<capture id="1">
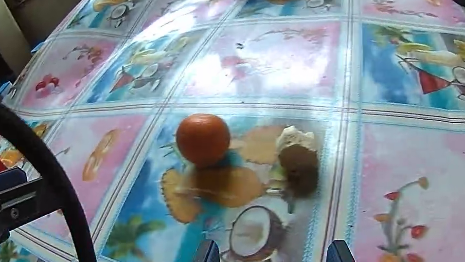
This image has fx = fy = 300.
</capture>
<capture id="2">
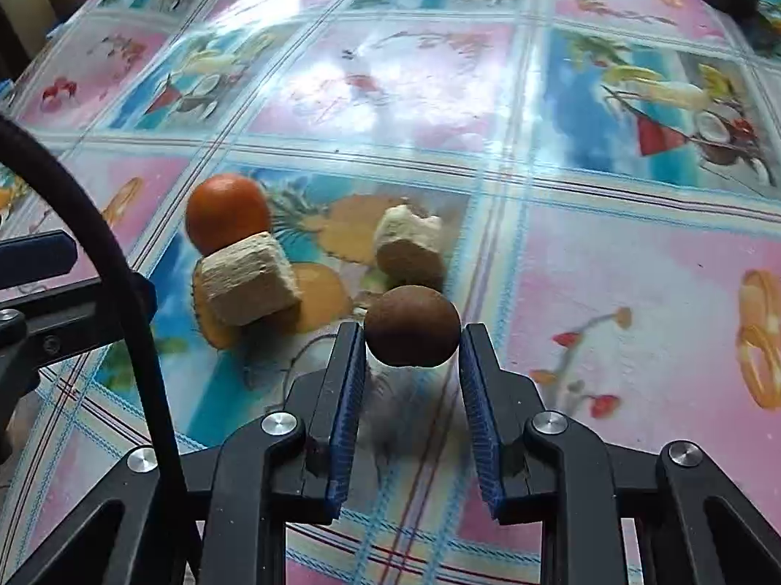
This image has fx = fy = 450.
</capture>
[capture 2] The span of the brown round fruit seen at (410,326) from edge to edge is 2.6cm.
